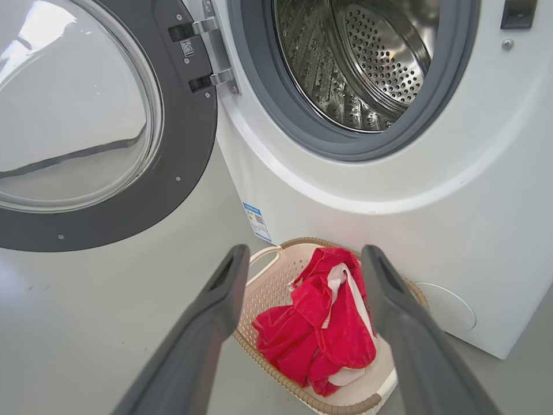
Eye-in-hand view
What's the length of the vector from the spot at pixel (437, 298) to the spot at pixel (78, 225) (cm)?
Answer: approximately 59.1cm
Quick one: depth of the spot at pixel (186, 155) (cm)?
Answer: approximately 52.0cm
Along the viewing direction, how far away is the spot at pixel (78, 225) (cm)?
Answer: approximately 48.0cm
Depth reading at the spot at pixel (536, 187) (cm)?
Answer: approximately 24.9cm
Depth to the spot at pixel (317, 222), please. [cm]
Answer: approximately 53.8cm
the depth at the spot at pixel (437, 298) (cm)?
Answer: approximately 41.9cm
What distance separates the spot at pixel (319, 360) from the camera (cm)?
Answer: approximately 42.6cm
